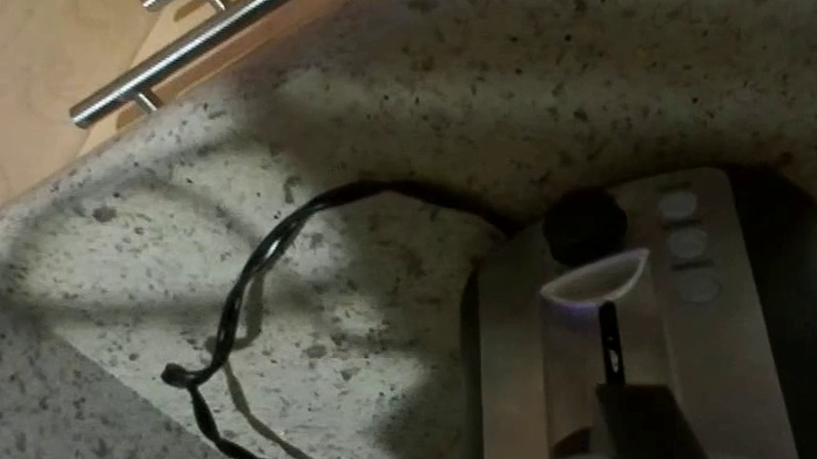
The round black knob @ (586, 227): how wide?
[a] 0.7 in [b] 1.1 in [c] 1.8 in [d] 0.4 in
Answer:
[b]
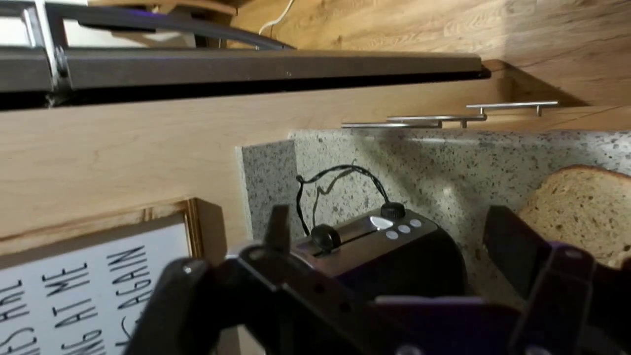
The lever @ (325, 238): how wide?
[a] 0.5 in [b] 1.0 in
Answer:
[b]
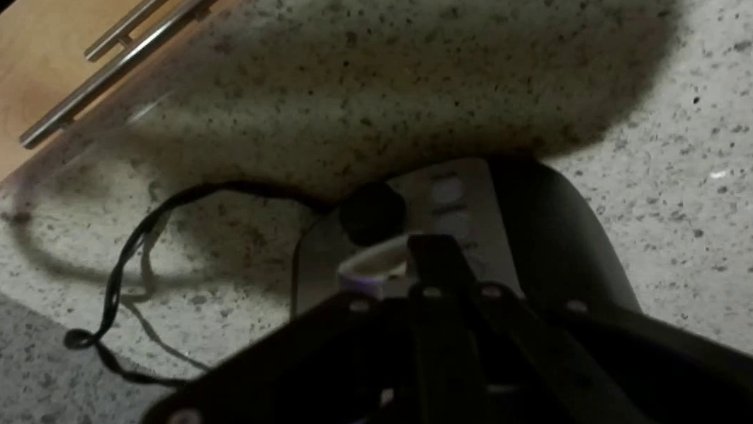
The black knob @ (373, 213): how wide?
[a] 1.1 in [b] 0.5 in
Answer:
[a]
